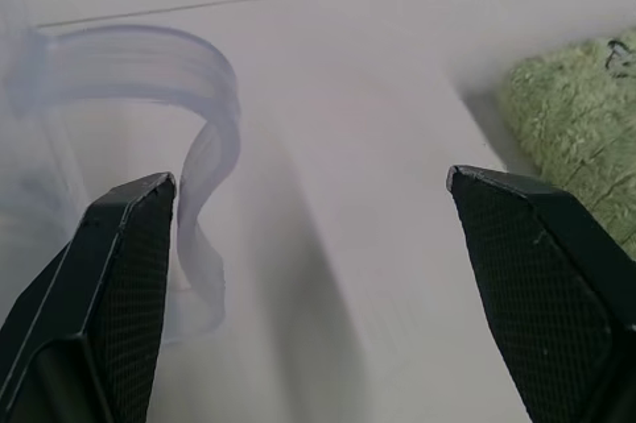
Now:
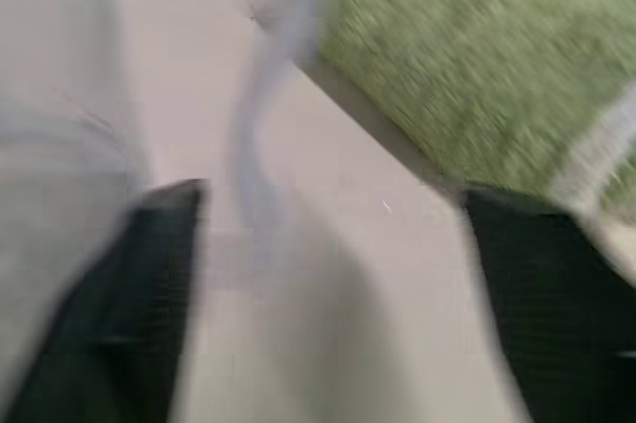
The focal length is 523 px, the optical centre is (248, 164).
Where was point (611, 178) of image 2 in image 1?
out of view
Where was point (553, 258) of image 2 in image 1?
on the gripper
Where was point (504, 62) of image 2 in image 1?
out of view
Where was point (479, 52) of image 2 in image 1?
out of view
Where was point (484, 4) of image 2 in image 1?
out of view
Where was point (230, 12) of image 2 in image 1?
[436, 81]
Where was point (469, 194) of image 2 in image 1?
on the gripper
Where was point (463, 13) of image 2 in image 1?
out of view
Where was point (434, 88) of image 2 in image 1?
out of view
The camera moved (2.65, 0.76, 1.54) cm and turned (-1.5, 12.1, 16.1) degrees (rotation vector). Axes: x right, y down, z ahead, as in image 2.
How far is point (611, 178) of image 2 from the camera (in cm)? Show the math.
Match in image 1: out of view, so can't triangulate
Estimated depth ≈ 15.1 cm
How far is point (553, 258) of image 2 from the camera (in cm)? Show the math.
Match in image 1: it moves with the camera, so can't triangulate
Estimated depth ≈ 7.1 cm
